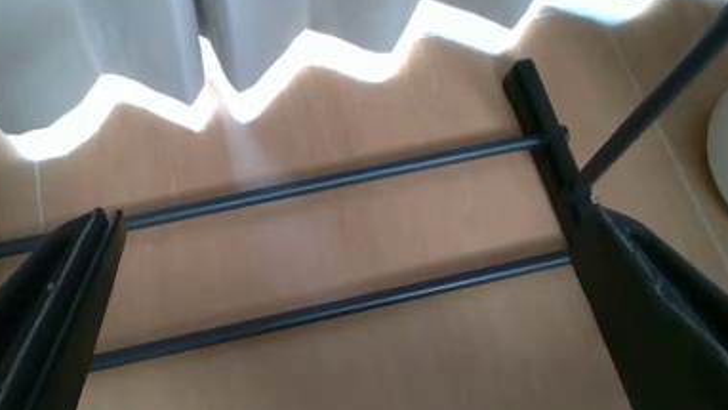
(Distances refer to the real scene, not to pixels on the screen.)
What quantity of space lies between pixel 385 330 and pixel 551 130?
34.9 centimetres

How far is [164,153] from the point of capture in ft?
2.727

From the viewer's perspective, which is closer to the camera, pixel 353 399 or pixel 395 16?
pixel 353 399

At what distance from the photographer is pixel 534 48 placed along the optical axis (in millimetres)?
959

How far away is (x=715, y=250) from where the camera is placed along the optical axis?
834mm

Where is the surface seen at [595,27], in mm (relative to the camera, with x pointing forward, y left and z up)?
(991, -339, 261)

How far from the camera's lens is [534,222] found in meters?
0.831

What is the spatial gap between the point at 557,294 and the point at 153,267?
0.502 meters

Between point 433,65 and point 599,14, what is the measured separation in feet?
0.884

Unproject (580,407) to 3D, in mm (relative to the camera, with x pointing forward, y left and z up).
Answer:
(730, -247, -234)

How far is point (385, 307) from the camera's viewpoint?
2.504ft

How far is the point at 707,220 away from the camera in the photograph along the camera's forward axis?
85.3cm

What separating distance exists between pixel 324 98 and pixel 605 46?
423 mm

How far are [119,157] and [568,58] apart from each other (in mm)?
655

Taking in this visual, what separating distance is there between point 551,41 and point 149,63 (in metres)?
0.577

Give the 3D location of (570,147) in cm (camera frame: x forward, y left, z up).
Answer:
(88.7, -27.6, 7.6)

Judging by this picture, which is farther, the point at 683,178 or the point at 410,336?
the point at 683,178

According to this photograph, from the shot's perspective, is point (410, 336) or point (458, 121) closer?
point (410, 336)

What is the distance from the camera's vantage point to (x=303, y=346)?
0.733 metres

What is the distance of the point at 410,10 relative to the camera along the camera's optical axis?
0.859 meters

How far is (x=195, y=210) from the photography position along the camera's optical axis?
782mm
